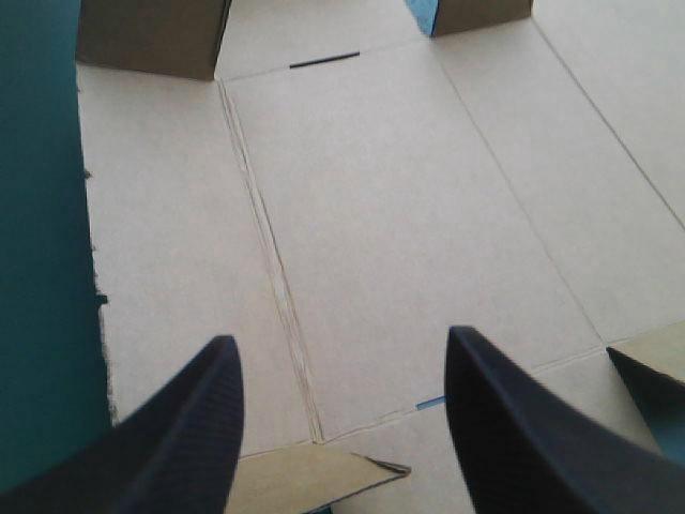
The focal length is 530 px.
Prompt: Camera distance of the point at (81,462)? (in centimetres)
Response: 7.1 cm

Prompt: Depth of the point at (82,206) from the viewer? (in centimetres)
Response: 35.6 cm

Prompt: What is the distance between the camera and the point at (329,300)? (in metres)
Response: 0.328 m

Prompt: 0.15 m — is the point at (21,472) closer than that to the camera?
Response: no

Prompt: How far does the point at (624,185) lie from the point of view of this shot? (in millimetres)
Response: 380 mm

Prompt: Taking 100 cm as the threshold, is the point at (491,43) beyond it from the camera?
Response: no

